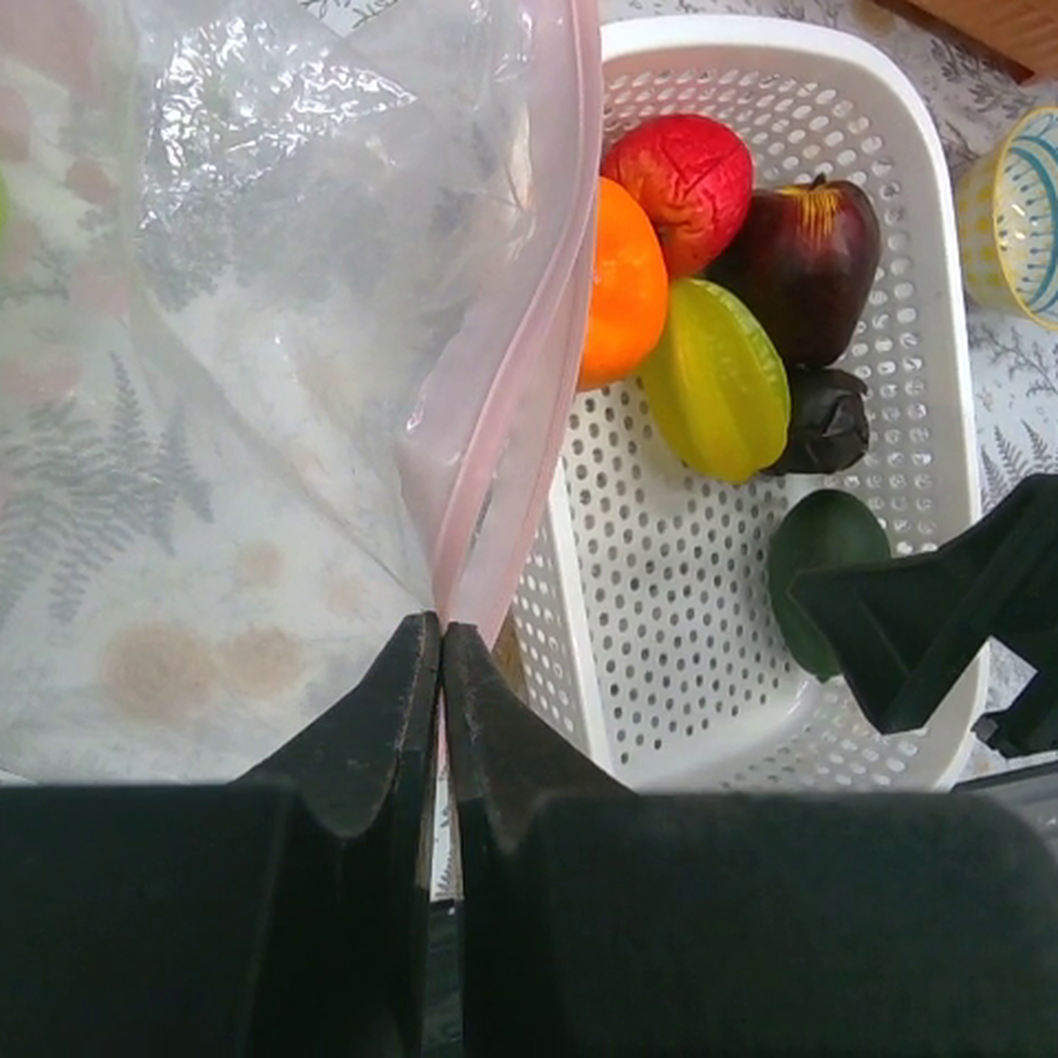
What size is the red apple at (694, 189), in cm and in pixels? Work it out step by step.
Real size: about 6.1 cm
Edges: (646, 120), (730, 241)
Size in the image = sqrt((730 - 646)^2 + (241 - 120)^2) = 147 px
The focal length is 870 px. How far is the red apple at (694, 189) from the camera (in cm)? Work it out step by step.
Depth = focal length * real size / size in the image = 870 * 6.1 / 147 = 36.1 cm
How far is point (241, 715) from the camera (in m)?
0.34
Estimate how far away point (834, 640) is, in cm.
33.0
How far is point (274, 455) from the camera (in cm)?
34.4
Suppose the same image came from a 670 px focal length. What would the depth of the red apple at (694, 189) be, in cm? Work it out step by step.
Depth = focal length * real size / size in the image = 670 * 6.1 / 147 = 27.8 cm
